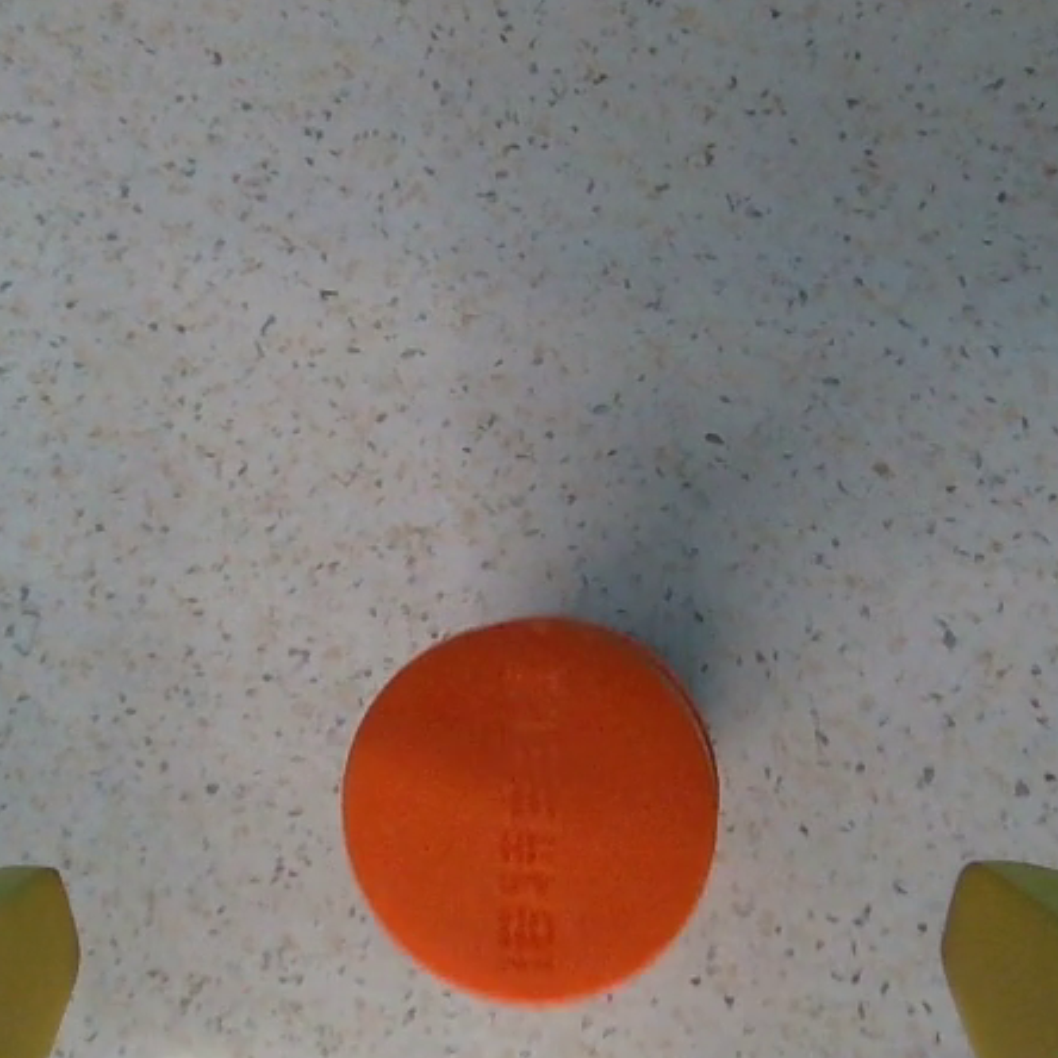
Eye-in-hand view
Q1. From this photo, how wide is the orange cap? Round it. Tell me briefly.
A1. Best guess: 5 centimeters.

Q2. Need depth of the orange cap from the camera. Round it. Answer in a sentence.
A2. It's roughly 12 centimeters from the lens.

